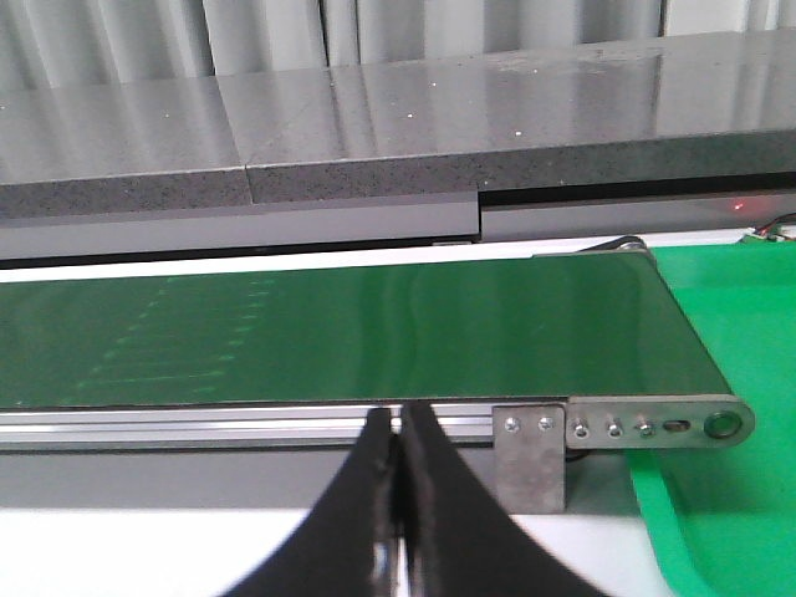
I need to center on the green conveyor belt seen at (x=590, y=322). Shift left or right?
Pretty sure it's right.
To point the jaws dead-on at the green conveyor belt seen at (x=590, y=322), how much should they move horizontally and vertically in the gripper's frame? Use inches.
Shift 4.2 in to the right and 2.7 in down.
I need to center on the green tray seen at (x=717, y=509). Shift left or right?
Pretty sure it's right.
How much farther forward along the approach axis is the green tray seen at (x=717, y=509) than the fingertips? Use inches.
Still 5.7 in.
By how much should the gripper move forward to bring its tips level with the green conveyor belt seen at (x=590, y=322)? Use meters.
Something like 0.213 m.
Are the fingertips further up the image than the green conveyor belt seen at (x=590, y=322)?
No.
